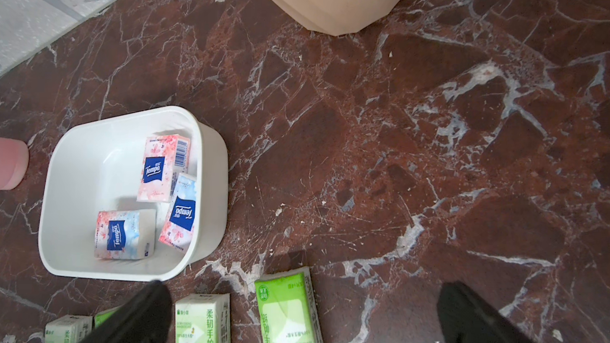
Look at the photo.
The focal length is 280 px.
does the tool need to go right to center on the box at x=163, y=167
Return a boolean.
False

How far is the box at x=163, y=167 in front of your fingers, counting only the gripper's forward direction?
~8.7 inches.

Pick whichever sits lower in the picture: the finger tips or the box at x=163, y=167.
The finger tips.

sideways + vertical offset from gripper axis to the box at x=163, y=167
Left 6.7 inches, down 3.9 inches.

